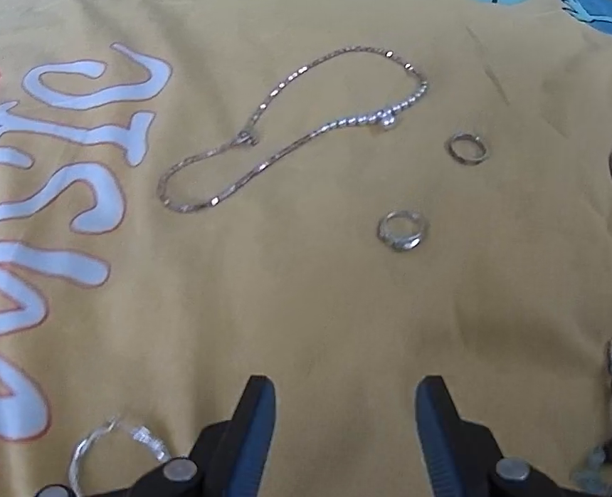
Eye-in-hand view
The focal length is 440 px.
the yellow dinosaur-print bedspread @ column 280, row 307 camera range: 16.4 cm
the yellow dinosaur-print bedspread @ column 280, row 307 ↔ the surface at column 215, row 133 distance: 10.4 cm
the surface at column 548, row 294 depth from viewpoint: 17.0 cm
the surface at column 218, row 245 distance from lens: 17.8 cm
the surface at column 552, row 81 depth from viewpoint: 25.3 cm
closer to viewer the surface at column 430, row 57 vs the surface at column 51, row 386: the surface at column 51, row 386
